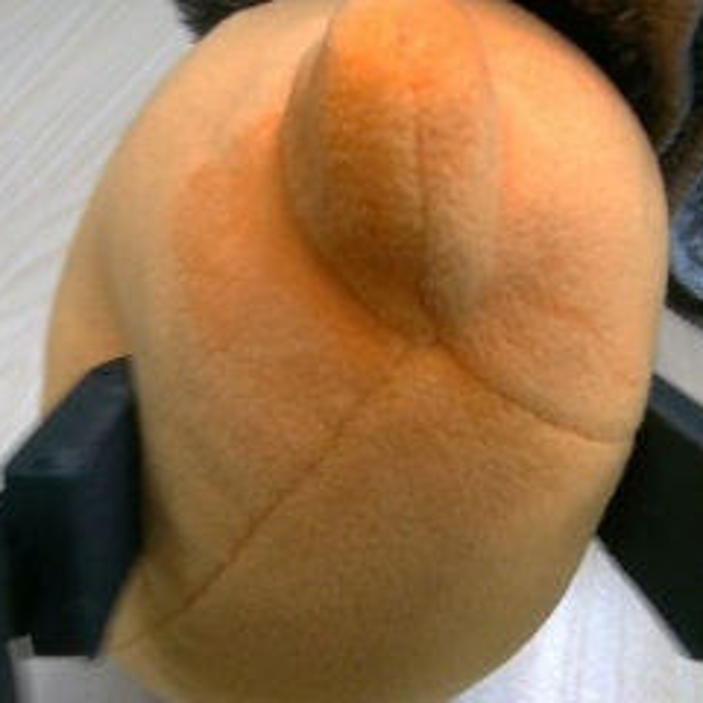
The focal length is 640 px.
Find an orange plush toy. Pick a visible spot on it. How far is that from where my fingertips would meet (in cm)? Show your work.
Where the fingertips would meet: pixel (361, 394), depth ≈ 11.4 cm
Orange plush toy: pixel (364, 270), depth ≈ 6.2 cm
Ahead = object depth - fingertip depth = 6.2 - 11.4 = -5.2 cm
Right of the fingertips ≈ -0.4 cm
Down from the fingertips ≈ -1.5 cm
Distance = √(ahead² + right² + down²) = √((-5.2)² + (-0.4)² + (-1.5)²) = 5.4 cm
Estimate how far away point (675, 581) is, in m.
0.073
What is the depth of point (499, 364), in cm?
6.3
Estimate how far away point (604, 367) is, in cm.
6.5
